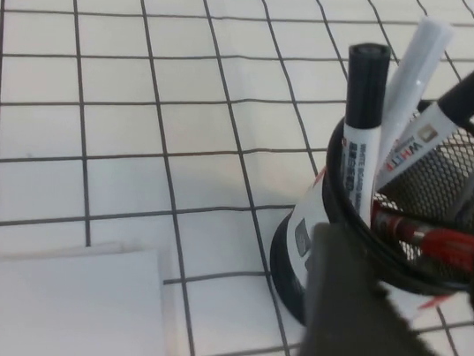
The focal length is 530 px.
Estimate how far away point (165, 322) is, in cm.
26.5
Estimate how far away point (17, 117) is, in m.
0.318
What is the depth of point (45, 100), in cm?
32.9
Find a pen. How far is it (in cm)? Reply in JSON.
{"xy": [432, 37], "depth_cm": 21.4}
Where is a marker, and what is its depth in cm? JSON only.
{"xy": [369, 59], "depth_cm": 19.8}
